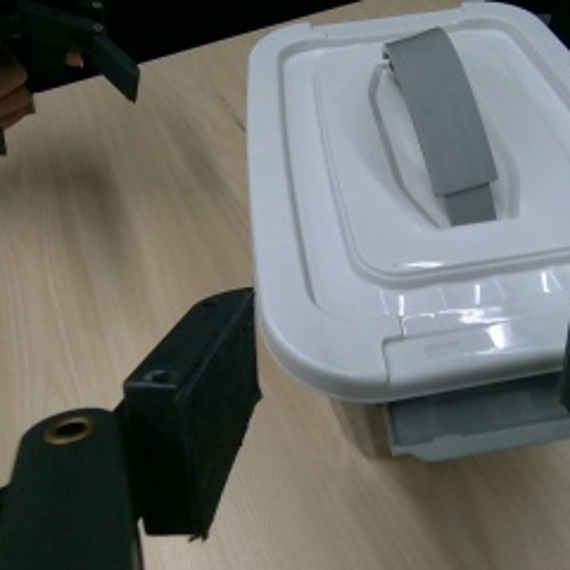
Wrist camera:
> Zoomed in at the bottom of this image and scrolling up, which of the grey latch or the grey handle comes into view first?
A: the grey handle B: the grey latch
B: the grey latch
> Suppose you tipped the photo onto its side so its top edge faced right. Which of the white lid or the grey handle would sit nearer the left edge?
A: the grey handle B: the white lid
B: the white lid
> Starting from the middle of the photo, should the arm slide right or left to touch the grey handle?
A: left B: right
B: right
> Suppose the right side of the image were blacked out. Would the white lid be hidden?
A: yes B: no
A: yes
